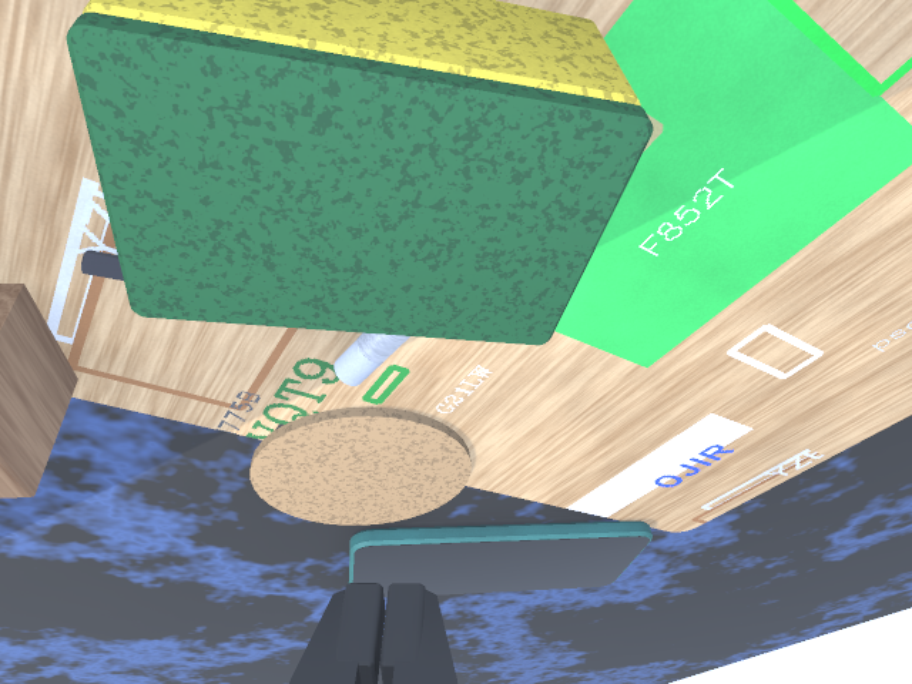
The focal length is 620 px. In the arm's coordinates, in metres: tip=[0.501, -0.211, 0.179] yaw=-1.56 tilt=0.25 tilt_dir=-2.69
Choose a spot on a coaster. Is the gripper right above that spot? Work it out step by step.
Coaster: at (361, 466)
Going straight down, the gripper lands at: (379, 267)
Gap right in the image ≈ -0.016 m
Gap up in the image ≈ -0.099 m
Image right, in the arm's axes = (cos(yaw), sin(yaw)) = (cos(-1.56), sin(-1.56)) = (0.011, -1.000)
Image up, in the arm's axes = (-sin(yaw), cos(yaw)) = (1.000, 0.011)
Move = gap right × image right + gap up × image up = -0.016 × (0.011, -1.000) + (-0.099) × (1.000, 0.011) = (-0.099, 0.015) m
Target = tip + move = (0.501, -0.211) + (-0.099, 0.015) = (0.402, -0.196) m
Distance to move = √((-0.099)² + 0.015²) = 0.100 m
Lined up (within 0.02 m)? 0.100 ≥ 0.02, so no
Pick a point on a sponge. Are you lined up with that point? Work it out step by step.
Sponge: at (355, 160)
Going straight down, the gripper lands at: (379, 267)
Gap right in the image ≈ 0.001 m
Gap up in the image ≈ 0.060 m
Image right, in the arm's axes = (cos(yaw), sin(yaw)) = (cos(-1.56), sin(-1.56)) = (0.011, -1.000)
Image up, in the arm's axes = (-sin(yaw), cos(yaw)) = (1.000, 0.011)
Move = gap right × image right + gap up × image up = 0.001 × (0.011, -1.000) + 0.060 × (1.000, 0.011) = (0.060, 0.000) m
Target = tip + move = (0.501, -0.211) + (0.060, 0.000) = (0.561, -0.211) m
Distance to move = √(0.060² + 0.000²) = 0.060 m
Lined up (within 0.02 m)? 0.060 ≥ 0.02, so no
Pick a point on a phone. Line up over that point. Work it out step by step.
Phone: at (498, 556)
Going straight down, the gripper lands at: (379, 267)
Gap right in the image ≈ 0.041 m
Gap up in the image ≈ -0.191 m
Image right, in the arm's axes = (cos(yaw), sin(yaw)) = (cos(-1.56), sin(-1.56)) = (0.011, -1.000)
Image up, in the arm's axes = (-sin(yaw), cos(yaw)) = (1.000, 0.011)
Move = gap right × image right + gap up × image up = 0.041 × (0.011, -1.000) + (-0.191) × (1.000, 0.011) = (-0.191, -0.043) m
Target = tip + move = (0.501, -0.211) + (-0.191, -0.043) = (0.310, -0.254) m
Distance to move = √((-0.191)² + (-0.043)²) = 0.196 m
Lined up before the move (within 0.02 m)? 0.196 ≥ 0.02, so no
